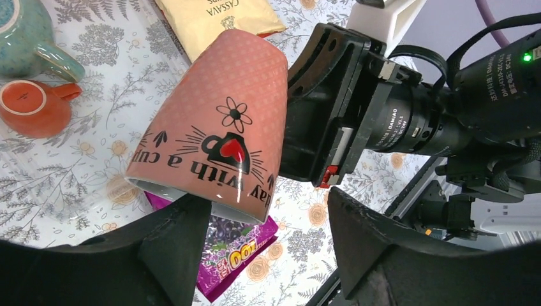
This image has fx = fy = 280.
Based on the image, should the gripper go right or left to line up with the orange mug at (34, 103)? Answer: Left
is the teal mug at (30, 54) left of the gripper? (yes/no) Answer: Yes
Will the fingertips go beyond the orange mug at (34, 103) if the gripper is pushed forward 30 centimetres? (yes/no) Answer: Yes
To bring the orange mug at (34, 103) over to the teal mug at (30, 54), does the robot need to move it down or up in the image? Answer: Up
